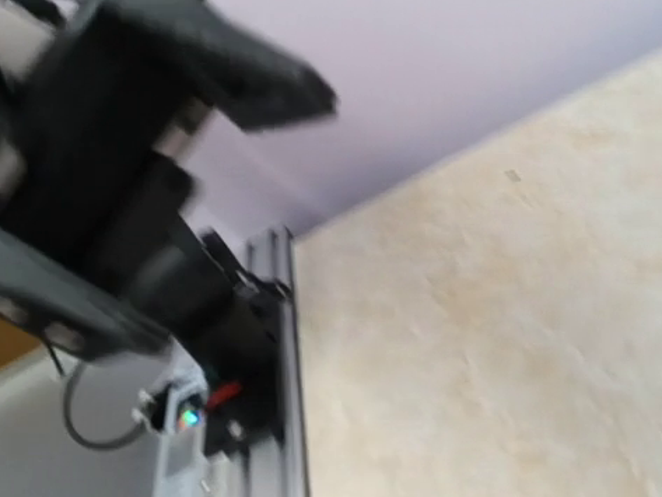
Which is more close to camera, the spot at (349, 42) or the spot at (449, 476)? spot at (449, 476)
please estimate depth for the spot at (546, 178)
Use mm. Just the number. 598
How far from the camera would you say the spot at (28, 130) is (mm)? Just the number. 199
